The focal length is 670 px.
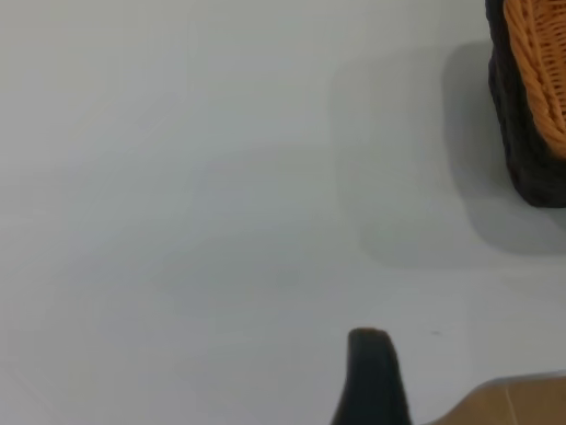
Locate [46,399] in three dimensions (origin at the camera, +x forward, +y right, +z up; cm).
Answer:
(46.4, -16.3, -12.9)

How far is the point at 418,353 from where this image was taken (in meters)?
0.473

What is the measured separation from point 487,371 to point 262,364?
0.157 meters

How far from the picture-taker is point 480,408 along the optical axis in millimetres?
1288

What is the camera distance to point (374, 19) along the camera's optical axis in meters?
0.613

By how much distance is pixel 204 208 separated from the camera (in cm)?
52.9

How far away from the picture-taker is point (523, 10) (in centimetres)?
45.6

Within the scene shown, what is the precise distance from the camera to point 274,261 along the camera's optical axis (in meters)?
0.508

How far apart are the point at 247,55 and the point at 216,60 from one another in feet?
0.093

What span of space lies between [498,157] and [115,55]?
34.1 centimetres

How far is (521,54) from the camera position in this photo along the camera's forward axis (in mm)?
434

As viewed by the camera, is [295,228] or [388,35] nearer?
[295,228]

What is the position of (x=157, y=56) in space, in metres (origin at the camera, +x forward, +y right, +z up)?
(0.598, -0.111, 0.138)

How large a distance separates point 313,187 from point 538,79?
18.6 cm

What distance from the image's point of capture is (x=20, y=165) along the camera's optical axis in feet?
1.802

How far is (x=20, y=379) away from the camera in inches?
18.52

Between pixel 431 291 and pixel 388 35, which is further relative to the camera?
pixel 388 35

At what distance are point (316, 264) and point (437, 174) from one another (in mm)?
125

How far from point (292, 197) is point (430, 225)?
0.109 meters

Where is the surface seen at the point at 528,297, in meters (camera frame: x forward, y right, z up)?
(0.491, 0.179, -0.062)

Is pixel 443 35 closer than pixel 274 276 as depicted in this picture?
No
